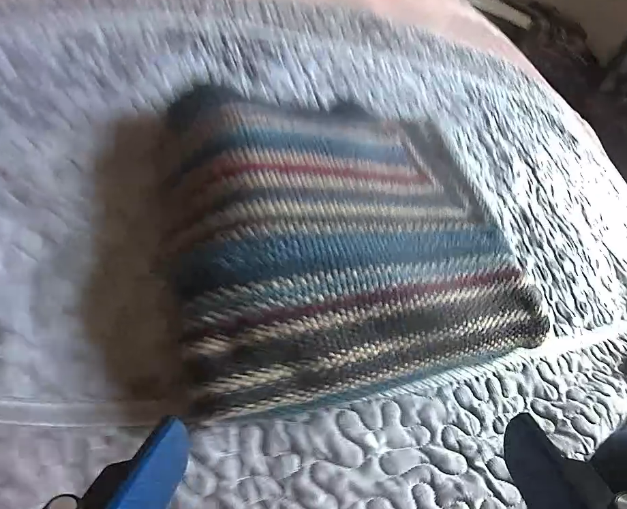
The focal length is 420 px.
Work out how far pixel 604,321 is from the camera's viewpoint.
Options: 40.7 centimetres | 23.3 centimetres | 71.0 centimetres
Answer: 40.7 centimetres
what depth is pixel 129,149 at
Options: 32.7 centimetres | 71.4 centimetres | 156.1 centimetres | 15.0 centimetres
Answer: 32.7 centimetres
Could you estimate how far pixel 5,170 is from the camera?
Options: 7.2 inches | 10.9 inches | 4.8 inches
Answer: 10.9 inches
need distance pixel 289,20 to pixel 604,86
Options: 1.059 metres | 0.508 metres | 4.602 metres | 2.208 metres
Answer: 2.208 metres
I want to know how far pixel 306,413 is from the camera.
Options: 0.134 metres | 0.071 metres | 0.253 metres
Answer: 0.253 metres
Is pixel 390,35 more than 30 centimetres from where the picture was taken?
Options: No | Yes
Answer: Yes
